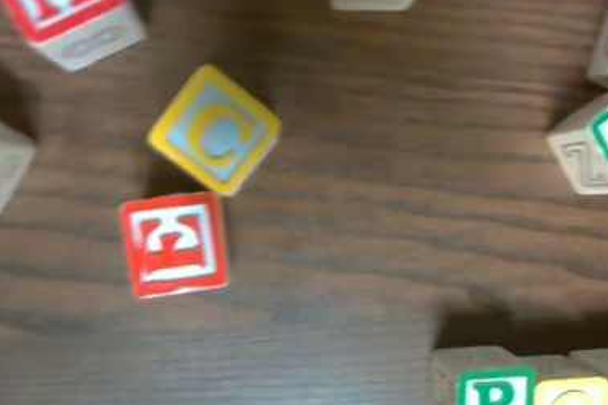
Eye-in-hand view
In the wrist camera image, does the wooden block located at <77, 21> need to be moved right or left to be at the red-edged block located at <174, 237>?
Right
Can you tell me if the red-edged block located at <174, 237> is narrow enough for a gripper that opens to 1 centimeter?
No
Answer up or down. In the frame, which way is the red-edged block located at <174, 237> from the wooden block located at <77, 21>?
Down
